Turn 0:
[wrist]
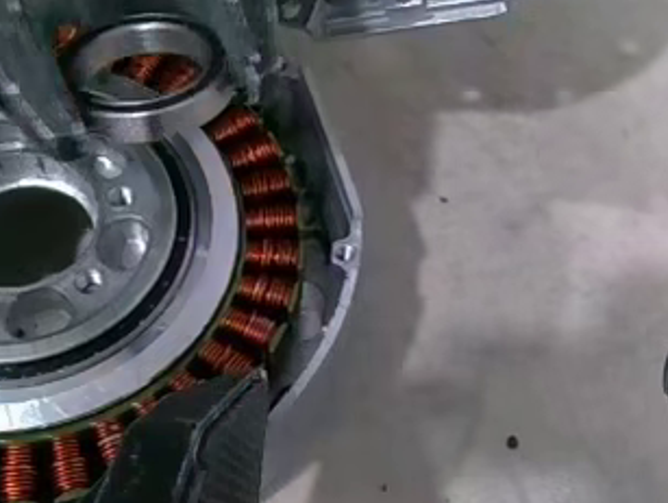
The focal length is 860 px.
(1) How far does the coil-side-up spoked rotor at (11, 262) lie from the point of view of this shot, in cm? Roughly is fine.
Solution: The coil-side-up spoked rotor at (11, 262) sits about 13 cm away.
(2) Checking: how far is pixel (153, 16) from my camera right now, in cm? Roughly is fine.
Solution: The camera is 13 cm from pixel (153, 16).
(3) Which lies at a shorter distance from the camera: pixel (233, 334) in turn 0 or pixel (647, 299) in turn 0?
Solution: That would be pixel (233, 334) in turn 0.
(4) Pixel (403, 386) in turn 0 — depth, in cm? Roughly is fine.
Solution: Approximately 14 cm.
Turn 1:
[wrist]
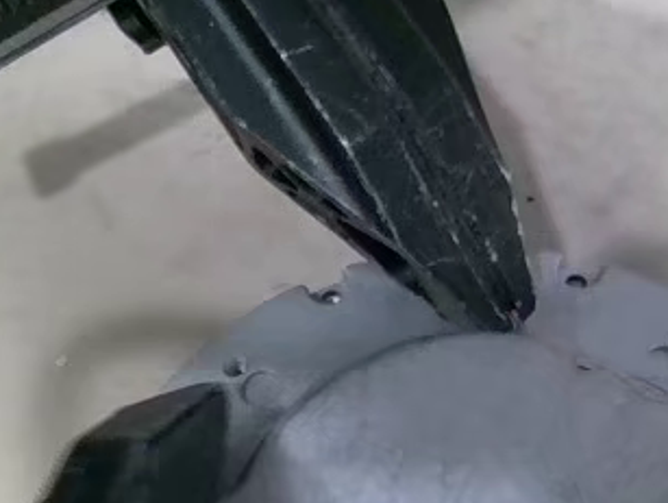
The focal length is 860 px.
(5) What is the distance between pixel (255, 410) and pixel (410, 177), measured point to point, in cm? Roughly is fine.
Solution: 3 cm
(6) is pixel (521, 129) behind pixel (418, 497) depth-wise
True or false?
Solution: True.
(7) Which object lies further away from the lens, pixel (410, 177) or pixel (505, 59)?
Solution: The farther one is pixel (505, 59).
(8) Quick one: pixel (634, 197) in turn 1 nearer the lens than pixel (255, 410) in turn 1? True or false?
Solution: False.
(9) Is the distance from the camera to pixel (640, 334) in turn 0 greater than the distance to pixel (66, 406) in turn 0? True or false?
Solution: True.
